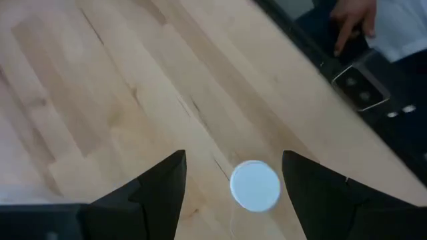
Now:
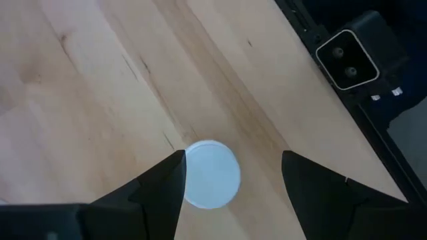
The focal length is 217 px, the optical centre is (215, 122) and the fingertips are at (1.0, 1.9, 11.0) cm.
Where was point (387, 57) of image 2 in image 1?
[394, 83]
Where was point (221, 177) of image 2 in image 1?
[265, 186]
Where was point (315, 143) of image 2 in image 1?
[344, 158]
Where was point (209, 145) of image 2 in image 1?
[251, 164]
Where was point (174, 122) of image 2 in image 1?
[221, 148]
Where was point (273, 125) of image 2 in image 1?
[304, 145]
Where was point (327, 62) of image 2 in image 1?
[345, 88]
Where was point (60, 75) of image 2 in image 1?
[133, 118]
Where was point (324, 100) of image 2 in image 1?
[347, 120]
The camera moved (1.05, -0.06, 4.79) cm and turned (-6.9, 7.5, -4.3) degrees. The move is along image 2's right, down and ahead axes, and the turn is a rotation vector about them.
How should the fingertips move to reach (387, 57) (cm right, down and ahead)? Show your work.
Match in image 1: (394, 83)
Lens distortion: small
With the camera's turn undone = (394, 83) rotated by (6.9, -7.5, 4.3) degrees = (357, 72)
Disparity in x = 357 − 387 = -30 px
Pixels from centre = 357 − 215 = 142 px
Depth = (focal length × move right − pixels from centre × move ahead) / disparity = (217 × 1.05 − 142 × 4.79) / (-30) = (227.85 − 680.18) / (-30) = -452.33 / (-30) = 15.1 cm
Right of the camera ≈ 12.2 cm
Down from the camera ≈ -4.6 cm
From the fingertips = (right, down, depth) − fingertips = (12.2, -4.6, 15.1) − (1.0, 1.9, 11.0) = (11.2, -6.5, 4.1) cm
Would closing now pinch that exact spot? no
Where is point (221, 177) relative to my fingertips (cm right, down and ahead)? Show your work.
Match in image 1: (265, 186)
Lens distortion: small
With the camera's turn undone = (265, 186) rotated by (6.9, -7.5, 4.3) degrees = (231, 160)
Disparity in y = 160 − 177 = -17 px
Pixels from centre = 160 − 122 = 38 px
Depth = (focal length × move down − pixels from centre × move ahead) / disparity = (217 × (-0.06) − 38 × 4.79) / (-17) = (-13.02 − 182.02) / (-17) = -195.04 / (-17) = 11.5 cm
Right of the camera = (x − centre x) × depth / focal length = (221 − 215) × 11.5 / 217 = 0.3 cm
Down from the camera = (y − centre y) × depth / focal length = (177 − 122) × 11.5 / 217 = 2.9 cm
From the fingertips = (right, down, depth) − fingertips = (0.3, 2.9, 11.5) − (1.0, 1.9, 11.0) = (-0.7, 1.0, 0.5) cm
Would closing now pinch that exact spot? maybe
